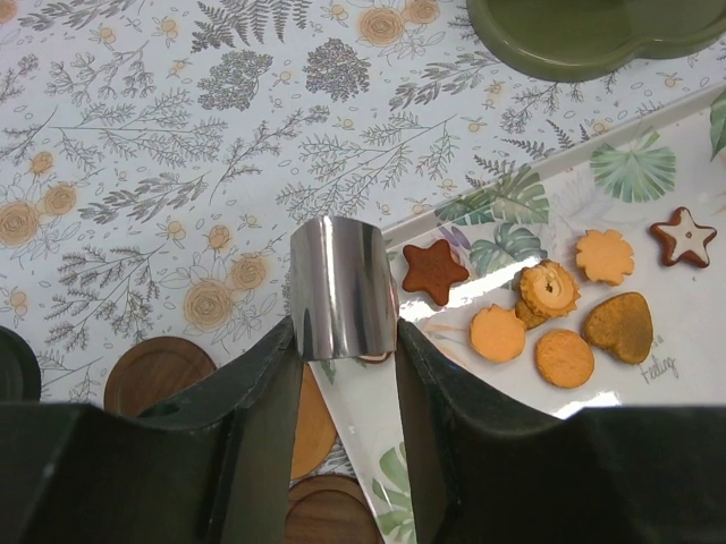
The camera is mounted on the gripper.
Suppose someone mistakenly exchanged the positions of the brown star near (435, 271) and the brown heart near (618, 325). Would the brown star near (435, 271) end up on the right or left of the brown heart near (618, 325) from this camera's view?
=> Right
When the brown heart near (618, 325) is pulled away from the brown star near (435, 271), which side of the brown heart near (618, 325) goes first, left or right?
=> Right
